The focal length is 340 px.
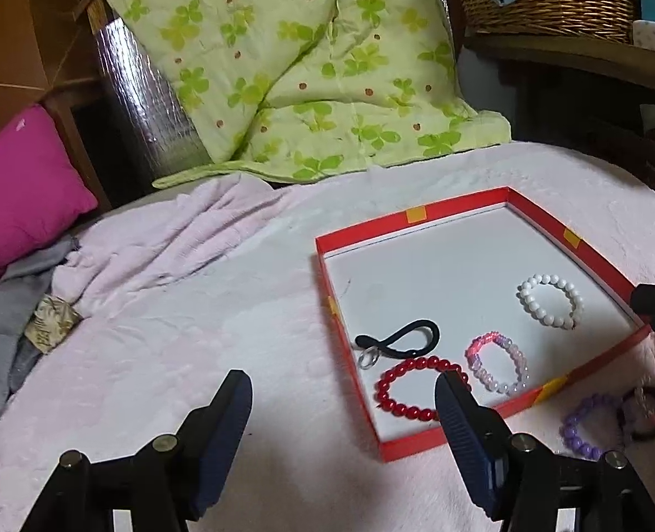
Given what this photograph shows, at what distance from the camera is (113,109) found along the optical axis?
0.805m

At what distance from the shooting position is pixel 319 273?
394 mm

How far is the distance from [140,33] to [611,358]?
1.126 metres

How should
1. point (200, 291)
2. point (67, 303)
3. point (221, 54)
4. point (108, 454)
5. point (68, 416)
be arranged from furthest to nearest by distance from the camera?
point (221, 54), point (67, 303), point (200, 291), point (68, 416), point (108, 454)

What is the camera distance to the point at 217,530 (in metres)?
0.179

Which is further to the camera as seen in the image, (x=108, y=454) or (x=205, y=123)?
(x=205, y=123)

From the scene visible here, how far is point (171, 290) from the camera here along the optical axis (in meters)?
0.476

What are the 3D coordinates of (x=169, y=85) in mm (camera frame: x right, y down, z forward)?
(-440, -508, 781)

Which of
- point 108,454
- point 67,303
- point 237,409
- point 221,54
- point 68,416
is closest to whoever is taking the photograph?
point 237,409

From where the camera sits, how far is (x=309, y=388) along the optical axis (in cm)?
27.1

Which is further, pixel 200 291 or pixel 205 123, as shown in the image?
pixel 205 123

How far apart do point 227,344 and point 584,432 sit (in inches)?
13.01

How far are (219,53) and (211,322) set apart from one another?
72.3 centimetres

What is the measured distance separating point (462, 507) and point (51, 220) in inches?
32.54

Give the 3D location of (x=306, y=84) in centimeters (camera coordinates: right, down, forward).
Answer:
(-5.4, -44.9, 75.5)

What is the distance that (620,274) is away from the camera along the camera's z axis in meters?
0.232

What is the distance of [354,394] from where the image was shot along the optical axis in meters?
0.256

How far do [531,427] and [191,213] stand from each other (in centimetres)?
53.8

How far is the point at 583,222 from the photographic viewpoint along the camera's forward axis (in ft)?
1.161

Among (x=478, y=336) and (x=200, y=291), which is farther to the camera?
(x=200, y=291)

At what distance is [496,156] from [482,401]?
0.537 metres

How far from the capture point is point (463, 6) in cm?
63.4

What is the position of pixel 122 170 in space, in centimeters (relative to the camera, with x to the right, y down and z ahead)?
(-61.6, -29.6, 86.5)
